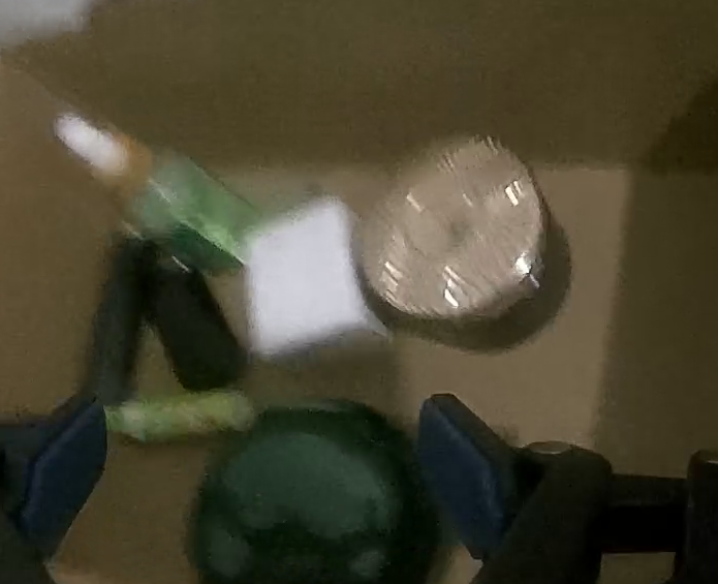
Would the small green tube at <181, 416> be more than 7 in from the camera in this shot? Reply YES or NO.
YES
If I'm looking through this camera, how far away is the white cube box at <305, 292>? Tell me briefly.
10.5 in from the camera.
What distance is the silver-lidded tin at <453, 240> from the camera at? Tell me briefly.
Depth: 8.9 in.
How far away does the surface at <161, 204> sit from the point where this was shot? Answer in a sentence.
The surface at <161, 204> sits about 10.7 in away.
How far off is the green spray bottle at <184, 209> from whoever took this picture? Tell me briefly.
Roughly 10.9 in from the viewpoint.
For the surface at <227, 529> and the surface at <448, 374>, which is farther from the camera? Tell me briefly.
The surface at <448, 374>, I'd say.
